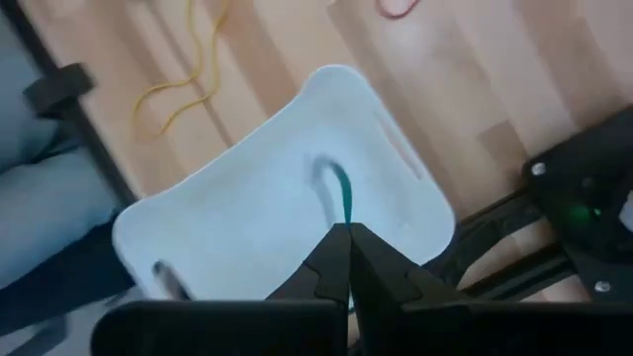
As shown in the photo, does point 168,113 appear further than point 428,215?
Yes

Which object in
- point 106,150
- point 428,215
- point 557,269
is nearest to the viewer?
point 428,215

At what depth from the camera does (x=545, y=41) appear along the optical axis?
262 millimetres

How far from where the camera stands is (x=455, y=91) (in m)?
0.270

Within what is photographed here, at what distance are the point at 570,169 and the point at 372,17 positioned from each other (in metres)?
0.197

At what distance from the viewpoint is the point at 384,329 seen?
0.067 meters

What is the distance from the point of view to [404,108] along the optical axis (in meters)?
0.274

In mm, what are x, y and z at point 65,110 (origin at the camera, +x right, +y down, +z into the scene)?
(-230, -64, 290)

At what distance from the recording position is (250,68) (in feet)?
0.915

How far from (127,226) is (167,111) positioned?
116mm

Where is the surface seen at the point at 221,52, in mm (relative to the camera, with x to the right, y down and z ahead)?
(-85, -111, 279)

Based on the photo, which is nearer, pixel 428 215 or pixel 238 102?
pixel 428 215

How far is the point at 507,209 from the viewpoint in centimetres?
25.6

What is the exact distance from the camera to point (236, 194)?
0.944ft

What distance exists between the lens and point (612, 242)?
0.244 metres

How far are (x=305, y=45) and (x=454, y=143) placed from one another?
0.501 ft

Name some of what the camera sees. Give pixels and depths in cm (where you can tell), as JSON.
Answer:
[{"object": "bin", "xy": [247, 218], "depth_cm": 28.9}, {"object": "teal band", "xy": [347, 209]}]

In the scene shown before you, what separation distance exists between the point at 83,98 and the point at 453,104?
328 millimetres
